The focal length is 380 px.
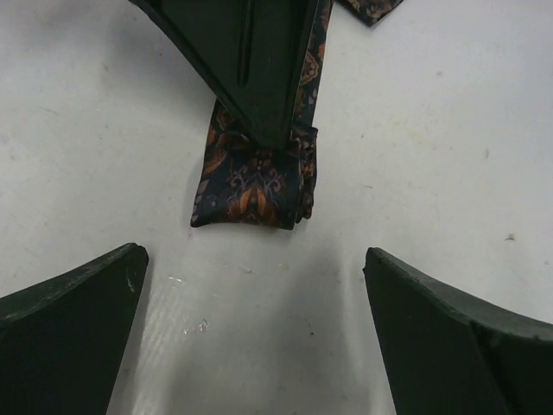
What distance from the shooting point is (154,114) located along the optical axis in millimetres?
184

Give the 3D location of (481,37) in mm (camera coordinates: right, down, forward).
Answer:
(137, -113, 252)

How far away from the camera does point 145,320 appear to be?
0.492 ft

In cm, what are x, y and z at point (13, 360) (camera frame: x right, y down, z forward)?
(-5.1, 3.0, 7.0)

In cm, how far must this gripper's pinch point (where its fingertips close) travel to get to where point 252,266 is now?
1.9

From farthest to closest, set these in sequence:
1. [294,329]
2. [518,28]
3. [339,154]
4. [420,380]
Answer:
[518,28] → [339,154] → [294,329] → [420,380]

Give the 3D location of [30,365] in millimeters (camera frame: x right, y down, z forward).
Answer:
(-52, 33, 76)

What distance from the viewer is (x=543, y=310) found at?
0.19 m

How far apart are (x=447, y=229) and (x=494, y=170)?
0.05m

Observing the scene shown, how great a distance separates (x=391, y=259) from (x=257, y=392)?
77 millimetres

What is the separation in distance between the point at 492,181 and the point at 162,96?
0.18 metres

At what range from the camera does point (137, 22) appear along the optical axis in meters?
0.20

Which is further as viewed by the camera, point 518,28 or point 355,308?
point 518,28

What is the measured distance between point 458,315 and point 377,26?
0.21 m

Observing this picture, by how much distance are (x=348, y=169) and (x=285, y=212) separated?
5.6 cm

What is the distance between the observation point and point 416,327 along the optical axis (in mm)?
95

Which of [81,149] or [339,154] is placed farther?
[339,154]

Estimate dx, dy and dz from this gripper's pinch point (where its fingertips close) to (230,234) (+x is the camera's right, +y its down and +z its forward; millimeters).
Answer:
(-12, -6, 21)

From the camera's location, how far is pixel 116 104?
0.18 metres

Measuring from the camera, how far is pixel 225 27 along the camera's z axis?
0.450 feet

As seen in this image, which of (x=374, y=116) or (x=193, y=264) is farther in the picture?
(x=374, y=116)

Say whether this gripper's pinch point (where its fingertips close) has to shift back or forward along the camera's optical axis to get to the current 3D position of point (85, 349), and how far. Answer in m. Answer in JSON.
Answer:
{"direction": "back", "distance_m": 0.050}

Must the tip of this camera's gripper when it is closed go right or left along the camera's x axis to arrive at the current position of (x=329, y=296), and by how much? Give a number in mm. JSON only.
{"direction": "right", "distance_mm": 33}

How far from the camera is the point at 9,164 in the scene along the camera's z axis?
0.530 feet

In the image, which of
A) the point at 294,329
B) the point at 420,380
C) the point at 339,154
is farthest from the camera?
the point at 339,154

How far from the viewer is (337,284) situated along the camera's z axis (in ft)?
0.56

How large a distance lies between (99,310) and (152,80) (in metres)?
0.13
